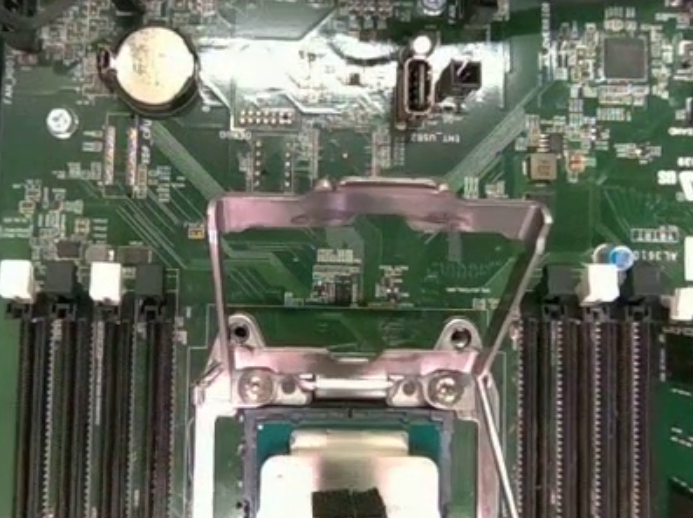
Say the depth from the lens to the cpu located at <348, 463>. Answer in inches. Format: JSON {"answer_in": 6.6}
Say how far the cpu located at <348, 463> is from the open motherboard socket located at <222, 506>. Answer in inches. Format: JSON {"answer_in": 1.3}
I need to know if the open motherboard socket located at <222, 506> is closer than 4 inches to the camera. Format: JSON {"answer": false}
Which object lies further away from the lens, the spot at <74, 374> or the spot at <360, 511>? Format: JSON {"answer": "spot at <74, 374>"}
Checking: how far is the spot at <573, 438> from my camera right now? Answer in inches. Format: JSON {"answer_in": 7.0}
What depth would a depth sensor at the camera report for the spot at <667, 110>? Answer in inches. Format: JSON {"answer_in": 7.3}
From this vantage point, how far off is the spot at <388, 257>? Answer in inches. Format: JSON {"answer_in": 7.0}
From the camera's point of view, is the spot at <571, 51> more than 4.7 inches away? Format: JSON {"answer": true}
